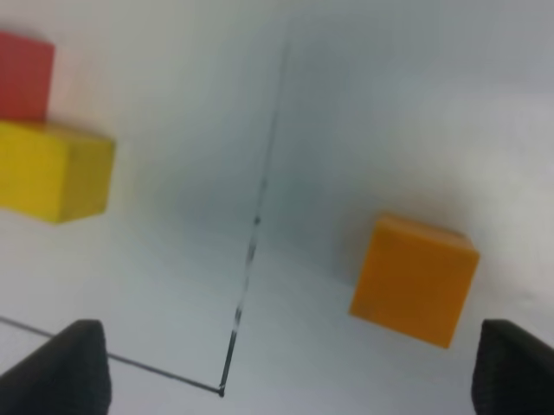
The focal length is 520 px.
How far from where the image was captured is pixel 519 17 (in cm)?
20.9

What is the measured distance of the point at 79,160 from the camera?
0.249 metres

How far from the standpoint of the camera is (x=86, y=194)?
26.1 cm

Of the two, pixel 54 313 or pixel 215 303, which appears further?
pixel 54 313

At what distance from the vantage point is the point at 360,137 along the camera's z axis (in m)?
0.234

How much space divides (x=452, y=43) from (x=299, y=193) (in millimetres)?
91

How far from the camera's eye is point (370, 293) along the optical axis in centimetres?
21.3

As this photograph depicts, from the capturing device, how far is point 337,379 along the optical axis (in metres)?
0.261

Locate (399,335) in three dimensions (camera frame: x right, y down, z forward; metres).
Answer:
(0.058, 0.061, 0.248)

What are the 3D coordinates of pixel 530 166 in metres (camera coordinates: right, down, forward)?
(0.105, -0.016, 0.219)

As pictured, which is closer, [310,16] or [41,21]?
[310,16]

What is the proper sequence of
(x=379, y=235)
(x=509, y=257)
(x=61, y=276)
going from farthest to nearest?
(x=61, y=276) → (x=509, y=257) → (x=379, y=235)

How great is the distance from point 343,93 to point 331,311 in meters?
0.103

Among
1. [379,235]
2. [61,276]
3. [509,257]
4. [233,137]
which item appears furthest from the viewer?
[61,276]

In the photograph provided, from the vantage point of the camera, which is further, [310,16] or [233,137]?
[233,137]

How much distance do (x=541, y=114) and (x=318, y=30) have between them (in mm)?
98

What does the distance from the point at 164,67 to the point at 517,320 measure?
0.647 ft

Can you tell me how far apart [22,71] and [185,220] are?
10.8 centimetres

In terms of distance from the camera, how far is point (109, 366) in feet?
0.970

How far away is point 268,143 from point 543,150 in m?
0.116

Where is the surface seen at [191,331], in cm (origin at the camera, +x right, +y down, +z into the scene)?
(-4.4, 6.7, 27.7)

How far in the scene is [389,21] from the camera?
22.1 centimetres

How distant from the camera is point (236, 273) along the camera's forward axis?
0.866 feet
